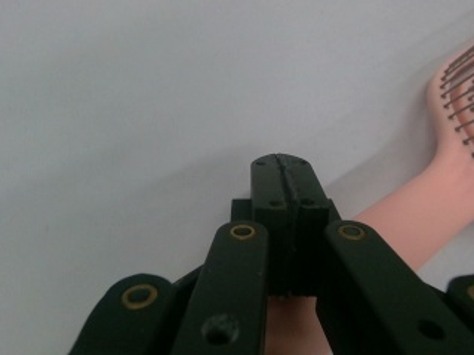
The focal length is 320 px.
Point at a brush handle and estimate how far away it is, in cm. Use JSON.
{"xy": [421, 215], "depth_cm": 12.2}
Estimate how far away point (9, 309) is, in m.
0.142
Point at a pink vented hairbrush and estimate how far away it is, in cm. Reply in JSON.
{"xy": [470, 181], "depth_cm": 13.6}
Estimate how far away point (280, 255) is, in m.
0.086
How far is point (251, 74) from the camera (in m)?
0.162
